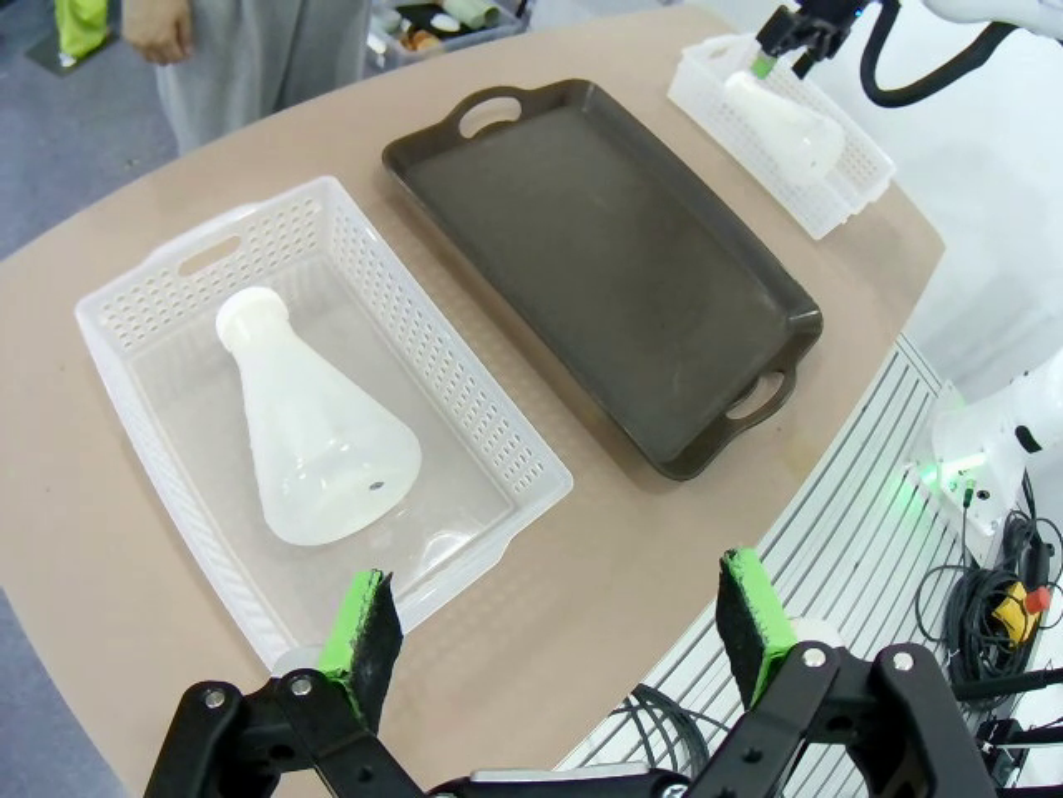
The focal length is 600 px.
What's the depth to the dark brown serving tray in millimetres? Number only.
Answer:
541
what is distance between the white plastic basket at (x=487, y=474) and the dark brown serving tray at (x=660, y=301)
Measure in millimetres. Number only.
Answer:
235
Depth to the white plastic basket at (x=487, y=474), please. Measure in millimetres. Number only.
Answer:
436
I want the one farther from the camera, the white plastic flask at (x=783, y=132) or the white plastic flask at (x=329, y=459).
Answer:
white plastic flask at (x=783, y=132)
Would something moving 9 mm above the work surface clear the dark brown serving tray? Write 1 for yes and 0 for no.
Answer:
0
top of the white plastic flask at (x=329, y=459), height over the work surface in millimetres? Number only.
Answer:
92
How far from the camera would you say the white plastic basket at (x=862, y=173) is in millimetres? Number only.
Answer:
728
